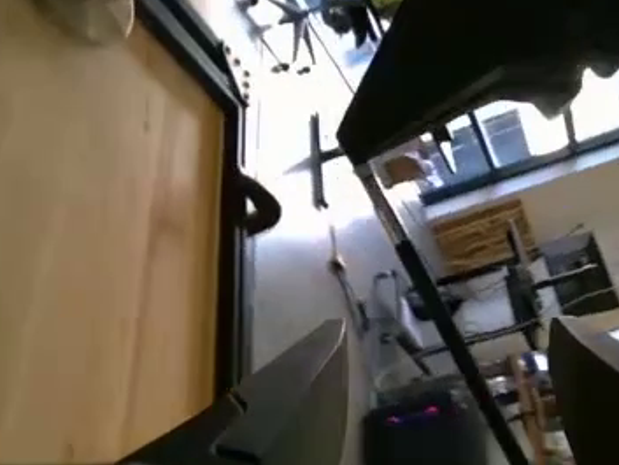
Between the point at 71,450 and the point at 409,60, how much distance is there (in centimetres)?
32.0

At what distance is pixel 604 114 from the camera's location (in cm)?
497.1

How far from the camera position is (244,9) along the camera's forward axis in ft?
10.373

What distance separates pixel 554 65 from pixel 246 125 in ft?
1.818

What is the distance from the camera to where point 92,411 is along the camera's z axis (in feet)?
1.290

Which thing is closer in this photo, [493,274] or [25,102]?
[25,102]

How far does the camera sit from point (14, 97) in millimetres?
421

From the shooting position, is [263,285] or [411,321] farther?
[411,321]

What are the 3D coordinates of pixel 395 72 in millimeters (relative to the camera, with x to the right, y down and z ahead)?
(28, -50, 178)

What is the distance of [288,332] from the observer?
2.532 meters

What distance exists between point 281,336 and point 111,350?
2.081m

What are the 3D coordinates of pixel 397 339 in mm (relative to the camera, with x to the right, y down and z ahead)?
(578, 697, 3654)

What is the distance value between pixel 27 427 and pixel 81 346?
6.4 cm

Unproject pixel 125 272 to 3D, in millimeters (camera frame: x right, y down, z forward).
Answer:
(-137, 31, 462)

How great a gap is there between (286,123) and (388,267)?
1422mm

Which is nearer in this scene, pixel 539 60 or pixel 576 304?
pixel 539 60

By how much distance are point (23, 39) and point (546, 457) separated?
117.17 inches

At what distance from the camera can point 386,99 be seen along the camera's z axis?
18.1cm

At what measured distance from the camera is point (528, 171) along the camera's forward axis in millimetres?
5451

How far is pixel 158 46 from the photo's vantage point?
608 mm

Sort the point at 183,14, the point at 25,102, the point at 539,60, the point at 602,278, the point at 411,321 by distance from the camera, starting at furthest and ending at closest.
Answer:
1. the point at 411,321
2. the point at 602,278
3. the point at 183,14
4. the point at 25,102
5. the point at 539,60

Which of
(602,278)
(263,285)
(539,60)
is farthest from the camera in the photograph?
(602,278)

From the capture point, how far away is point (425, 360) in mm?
3750
